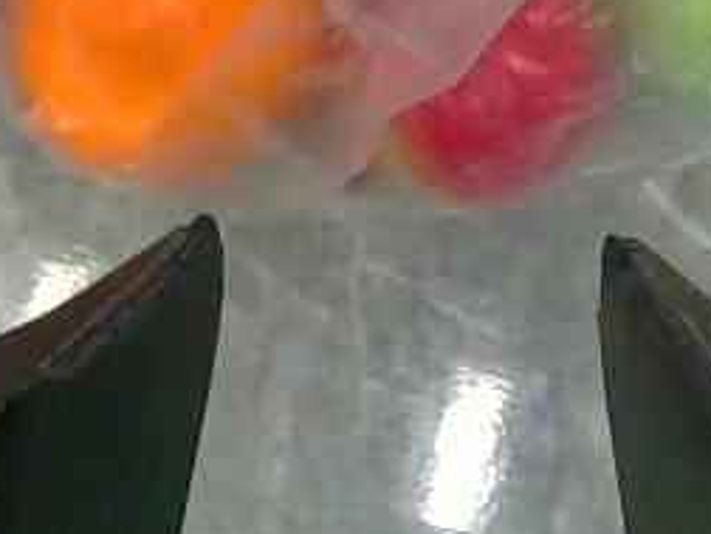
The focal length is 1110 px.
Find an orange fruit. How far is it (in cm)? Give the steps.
Location: (165, 21)
Edges: (7, 26), (323, 26)
Apparent size = 323 - 7 = 316 px
True size ≈ 7.7 cm
Distance = focal length · true size / apparent size = 1110 · 7.7 / 316 = 27.0 cm
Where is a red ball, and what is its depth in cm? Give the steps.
Location: (523, 111)
Edges: (434, 188), (602, 21)
Apparent size = √((602 - 434)² + (188 - 21)²) = 237 px
True size ≈ 6.4 cm
Distance = focal length · true size / apparent size = 1110 · 6.4 / 237 = 30.0 cm
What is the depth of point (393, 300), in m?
0.34
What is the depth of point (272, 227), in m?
0.33
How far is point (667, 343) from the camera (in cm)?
10.5
